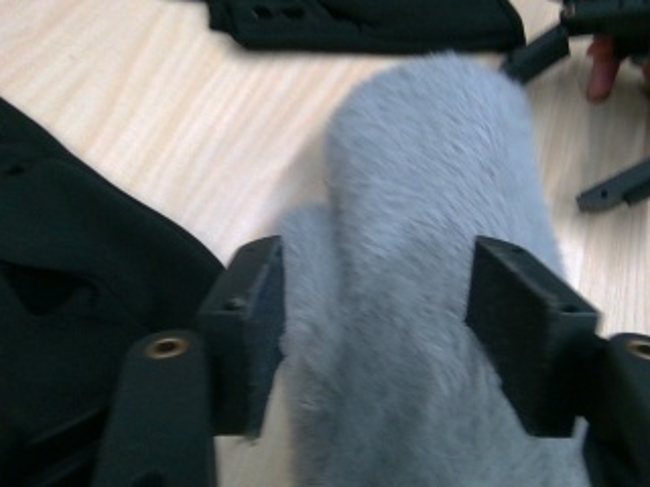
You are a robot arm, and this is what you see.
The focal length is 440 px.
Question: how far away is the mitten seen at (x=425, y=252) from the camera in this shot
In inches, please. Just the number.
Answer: 5.3

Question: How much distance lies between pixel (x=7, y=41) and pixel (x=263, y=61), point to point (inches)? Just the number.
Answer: 5.2

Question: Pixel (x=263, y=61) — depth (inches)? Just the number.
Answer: 9.9

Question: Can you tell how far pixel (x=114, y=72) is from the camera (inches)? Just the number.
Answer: 9.2

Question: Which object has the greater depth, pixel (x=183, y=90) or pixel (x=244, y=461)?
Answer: pixel (x=183, y=90)

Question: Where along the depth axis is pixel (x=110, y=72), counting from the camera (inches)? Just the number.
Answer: 9.2

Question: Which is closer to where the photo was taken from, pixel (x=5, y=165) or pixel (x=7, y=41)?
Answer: pixel (x=5, y=165)

